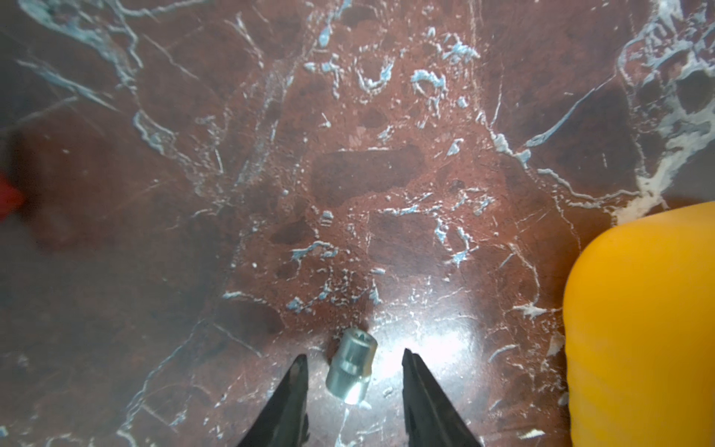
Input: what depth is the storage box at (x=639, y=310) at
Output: About 92 millimetres.
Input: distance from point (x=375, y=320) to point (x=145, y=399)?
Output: I get 105 millimetres.
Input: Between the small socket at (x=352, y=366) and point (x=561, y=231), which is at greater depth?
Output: Point (x=561, y=231) is more distant.
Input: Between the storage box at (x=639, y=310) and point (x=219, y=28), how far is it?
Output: That's roughly 190 millimetres.
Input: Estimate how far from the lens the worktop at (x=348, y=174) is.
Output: Somewhere near 113 millimetres.
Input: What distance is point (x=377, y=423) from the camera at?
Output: Somewhere near 125 millimetres.
